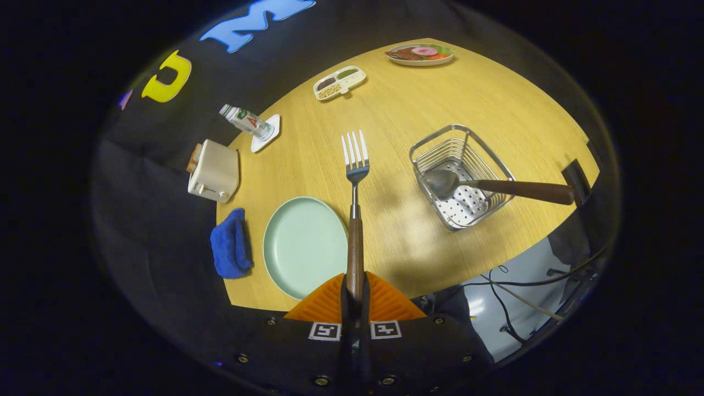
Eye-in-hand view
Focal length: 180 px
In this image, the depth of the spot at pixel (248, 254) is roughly fourteen inches.
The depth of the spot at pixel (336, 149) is thirteen inches.
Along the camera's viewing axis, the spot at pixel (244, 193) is eighteen inches out.
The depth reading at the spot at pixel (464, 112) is nine inches.
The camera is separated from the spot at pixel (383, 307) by three inches.
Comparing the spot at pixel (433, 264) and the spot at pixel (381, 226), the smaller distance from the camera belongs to the spot at pixel (433, 264).
